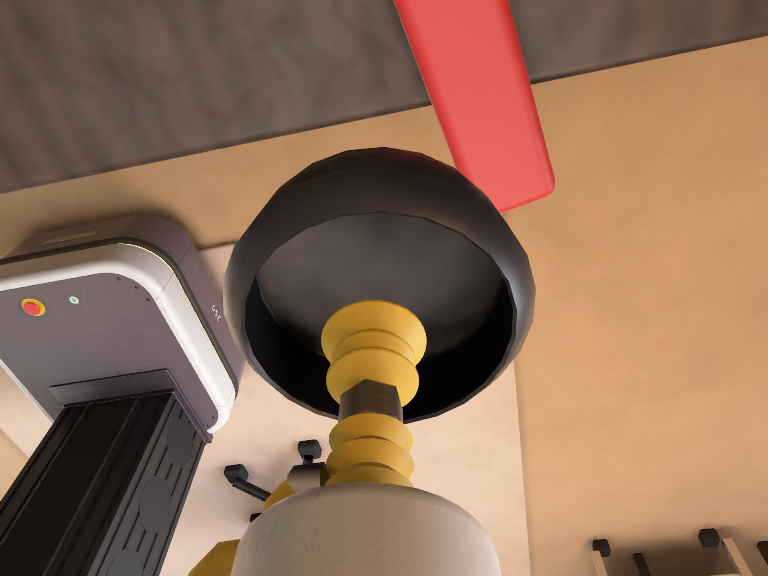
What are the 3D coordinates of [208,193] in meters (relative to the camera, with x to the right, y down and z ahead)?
(-0.422, -0.227, 1.225)

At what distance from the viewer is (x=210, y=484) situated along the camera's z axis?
73.73 inches

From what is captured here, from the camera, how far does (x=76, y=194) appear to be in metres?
1.228

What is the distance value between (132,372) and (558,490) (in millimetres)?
1540

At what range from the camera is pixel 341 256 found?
0.136 meters

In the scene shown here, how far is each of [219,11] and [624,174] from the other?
1095mm

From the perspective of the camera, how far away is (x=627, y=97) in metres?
1.091

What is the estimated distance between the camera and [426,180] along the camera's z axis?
104mm

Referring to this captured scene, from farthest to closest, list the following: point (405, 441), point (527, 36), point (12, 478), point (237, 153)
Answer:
1. point (12, 478)
2. point (237, 153)
3. point (527, 36)
4. point (405, 441)

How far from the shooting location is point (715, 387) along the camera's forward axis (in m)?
1.594

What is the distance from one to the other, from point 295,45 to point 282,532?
1.108ft

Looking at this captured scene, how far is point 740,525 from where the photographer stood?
6.703ft

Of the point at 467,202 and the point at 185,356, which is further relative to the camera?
the point at 185,356

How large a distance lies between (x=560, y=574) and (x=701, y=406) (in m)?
1.125

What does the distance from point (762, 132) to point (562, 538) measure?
1.693 m

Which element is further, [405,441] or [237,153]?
[237,153]

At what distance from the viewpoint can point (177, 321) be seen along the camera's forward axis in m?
1.139

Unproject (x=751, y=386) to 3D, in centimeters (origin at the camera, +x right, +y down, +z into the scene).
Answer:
(114.7, 30.7, 159.1)

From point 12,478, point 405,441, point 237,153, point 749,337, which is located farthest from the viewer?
point 12,478

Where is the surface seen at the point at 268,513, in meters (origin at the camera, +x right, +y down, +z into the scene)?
(-0.016, 0.031, 0.070)

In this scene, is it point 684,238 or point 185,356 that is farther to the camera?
point 684,238

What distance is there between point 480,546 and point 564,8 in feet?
1.146

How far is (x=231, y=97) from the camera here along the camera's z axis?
0.359m
